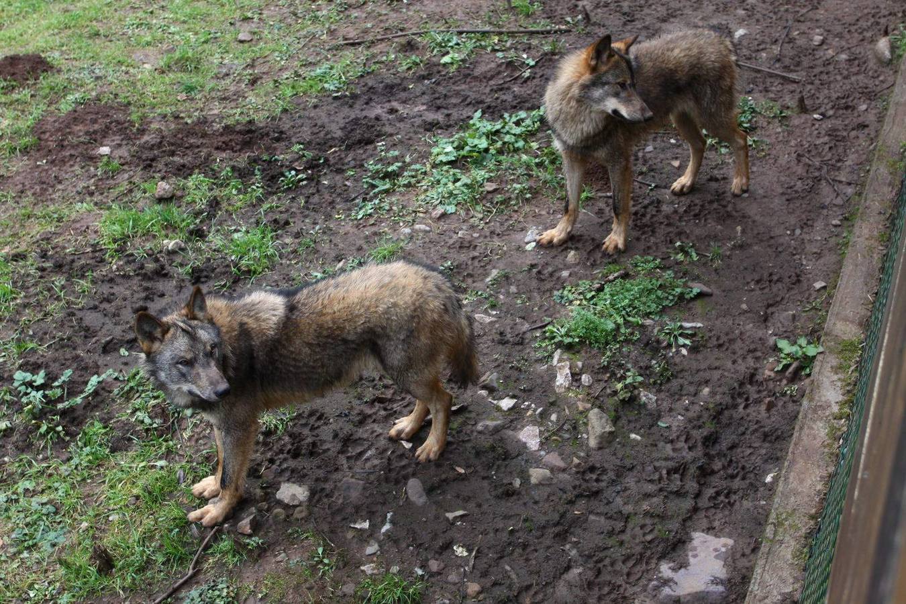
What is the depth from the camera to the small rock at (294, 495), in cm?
478.1
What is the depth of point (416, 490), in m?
4.754
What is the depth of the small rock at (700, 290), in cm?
594.5
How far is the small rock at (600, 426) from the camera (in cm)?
492.6
